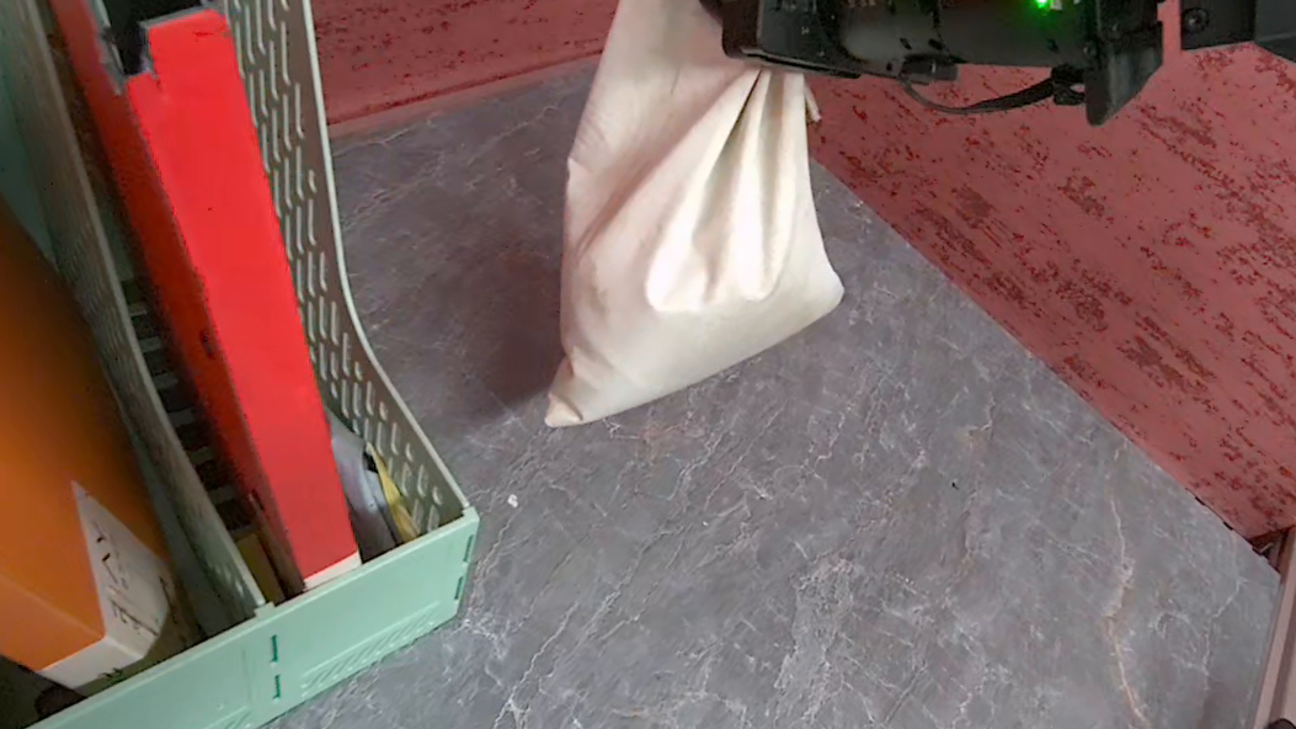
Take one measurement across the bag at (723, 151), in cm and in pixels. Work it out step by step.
True size ~ 10.2 cm
Opposite edges: (577, 139), (807, 159)
Size in the image = sqrt((807 - 577)**2 + (159 - 139)**2) = 231 px
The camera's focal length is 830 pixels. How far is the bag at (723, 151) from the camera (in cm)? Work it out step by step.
Depth = focal length * true size / size in the image = 830 * 10.2 / 231 = 36.6 cm
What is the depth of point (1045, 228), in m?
0.762
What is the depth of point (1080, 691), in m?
0.534
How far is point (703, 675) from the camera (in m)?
0.445
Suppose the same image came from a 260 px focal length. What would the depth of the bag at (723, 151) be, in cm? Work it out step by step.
Depth = focal length * true size / size in the image = 260 * 10.2 / 231 = 11.5 cm
